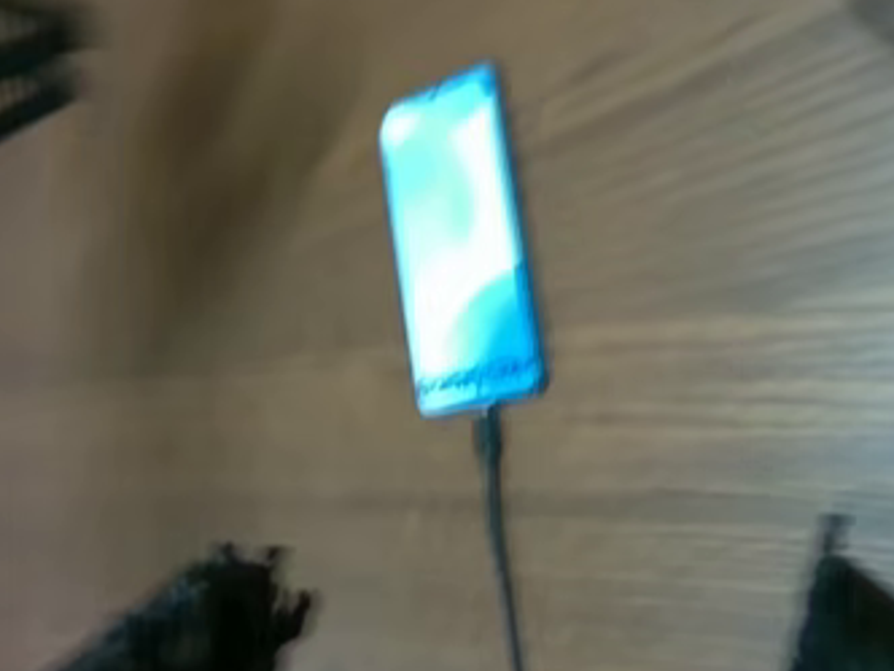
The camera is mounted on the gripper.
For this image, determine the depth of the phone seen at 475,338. ~41.6 cm.
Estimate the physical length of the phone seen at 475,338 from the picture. ~16.2 cm.
